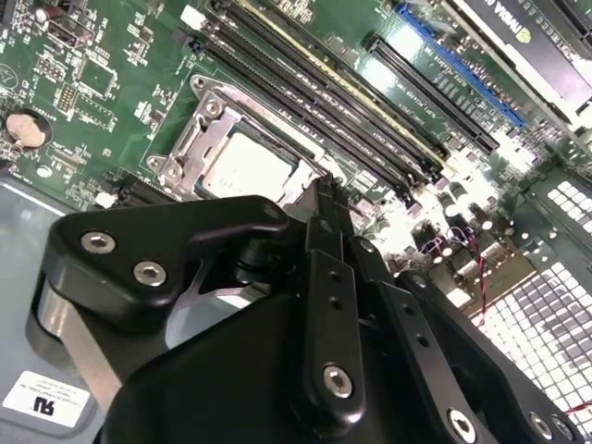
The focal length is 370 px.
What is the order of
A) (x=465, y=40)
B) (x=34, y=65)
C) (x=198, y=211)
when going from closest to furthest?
(x=198, y=211) < (x=465, y=40) < (x=34, y=65)

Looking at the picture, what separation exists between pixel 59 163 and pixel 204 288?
0.173 meters

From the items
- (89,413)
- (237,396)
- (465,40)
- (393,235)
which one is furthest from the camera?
(393,235)

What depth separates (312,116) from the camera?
7.71 inches

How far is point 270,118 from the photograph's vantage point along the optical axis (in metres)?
0.198

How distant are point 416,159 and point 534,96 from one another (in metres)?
0.086

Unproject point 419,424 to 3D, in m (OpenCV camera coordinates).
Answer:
(0.022, 0.037, 0.065)

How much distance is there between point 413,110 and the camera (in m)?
0.196

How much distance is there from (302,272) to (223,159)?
0.127 metres

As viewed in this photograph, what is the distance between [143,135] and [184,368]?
17.6 cm

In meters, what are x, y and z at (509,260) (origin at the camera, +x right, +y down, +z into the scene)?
(0.134, 0.026, 0.228)

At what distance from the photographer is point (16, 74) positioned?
7.48 inches

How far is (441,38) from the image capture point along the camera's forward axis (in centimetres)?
15.1

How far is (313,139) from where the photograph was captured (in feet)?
0.675

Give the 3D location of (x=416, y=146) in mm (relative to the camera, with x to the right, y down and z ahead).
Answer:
(68, -40, 203)

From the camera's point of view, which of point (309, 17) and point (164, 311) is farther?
point (309, 17)

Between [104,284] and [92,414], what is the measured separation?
140 millimetres

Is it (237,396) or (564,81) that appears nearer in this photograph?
(237,396)

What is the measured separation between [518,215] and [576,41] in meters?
0.100

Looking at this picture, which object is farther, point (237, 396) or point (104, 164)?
point (104, 164)

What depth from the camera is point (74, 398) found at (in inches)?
6.58

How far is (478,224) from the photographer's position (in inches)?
9.07

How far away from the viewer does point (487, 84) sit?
15.9cm
